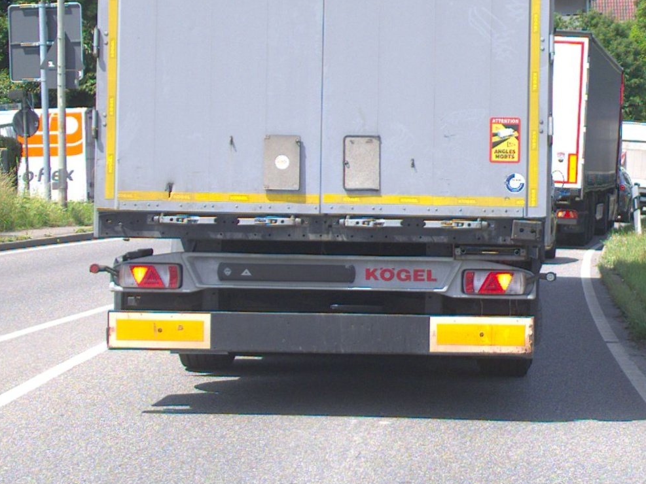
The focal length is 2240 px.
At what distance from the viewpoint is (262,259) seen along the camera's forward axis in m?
14.1

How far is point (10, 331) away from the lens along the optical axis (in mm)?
18383

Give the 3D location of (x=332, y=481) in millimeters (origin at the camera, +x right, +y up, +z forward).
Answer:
(42, -1095, 10355)

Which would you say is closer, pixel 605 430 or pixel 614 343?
pixel 605 430

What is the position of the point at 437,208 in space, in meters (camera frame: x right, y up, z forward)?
(0.63, 0.18, 12.30)

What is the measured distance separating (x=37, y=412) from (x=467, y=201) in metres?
2.73

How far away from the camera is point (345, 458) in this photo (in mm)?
11019

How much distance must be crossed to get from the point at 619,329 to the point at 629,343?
1324 millimetres

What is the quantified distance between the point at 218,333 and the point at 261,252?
67.9 inches

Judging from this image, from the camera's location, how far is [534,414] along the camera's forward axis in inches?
513

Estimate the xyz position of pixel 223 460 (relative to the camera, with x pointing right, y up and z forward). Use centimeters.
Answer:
(-49, -107, 1111)

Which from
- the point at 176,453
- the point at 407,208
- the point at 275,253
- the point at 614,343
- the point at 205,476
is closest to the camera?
the point at 205,476

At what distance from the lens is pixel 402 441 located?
12.0m

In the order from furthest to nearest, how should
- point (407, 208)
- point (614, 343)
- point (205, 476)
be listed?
point (614, 343) → point (407, 208) → point (205, 476)

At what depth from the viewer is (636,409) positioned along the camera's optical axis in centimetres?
1354

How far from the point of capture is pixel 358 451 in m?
11.4

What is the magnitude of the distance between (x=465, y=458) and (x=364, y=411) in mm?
1677

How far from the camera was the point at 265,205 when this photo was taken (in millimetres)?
12355

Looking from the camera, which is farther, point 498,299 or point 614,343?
point 614,343

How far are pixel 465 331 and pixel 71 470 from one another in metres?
4.63

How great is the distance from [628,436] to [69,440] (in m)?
2.98

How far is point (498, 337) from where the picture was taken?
12420mm

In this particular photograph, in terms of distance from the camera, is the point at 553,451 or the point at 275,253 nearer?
the point at 553,451
